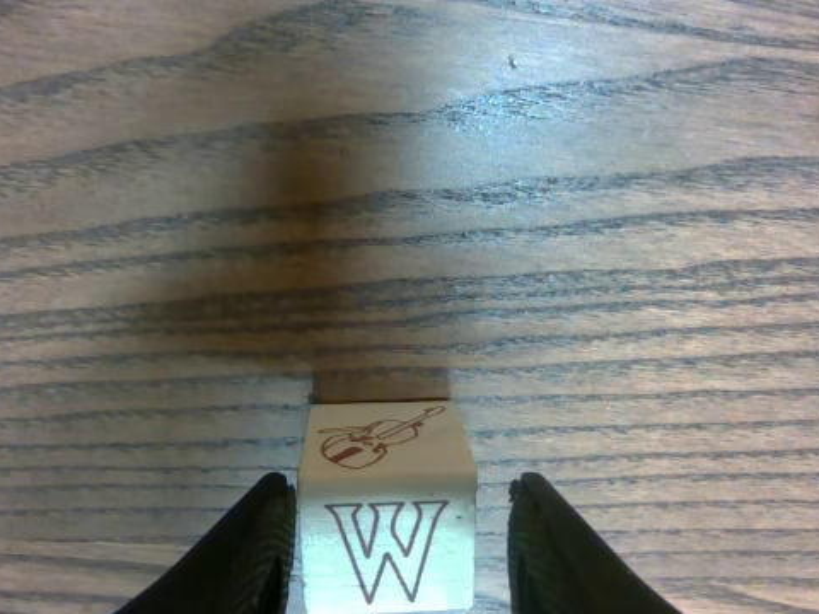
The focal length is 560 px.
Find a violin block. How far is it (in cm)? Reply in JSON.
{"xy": [386, 476], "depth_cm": 9.1}
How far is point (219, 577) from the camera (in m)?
0.062
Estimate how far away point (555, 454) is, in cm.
12.6
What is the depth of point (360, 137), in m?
0.108
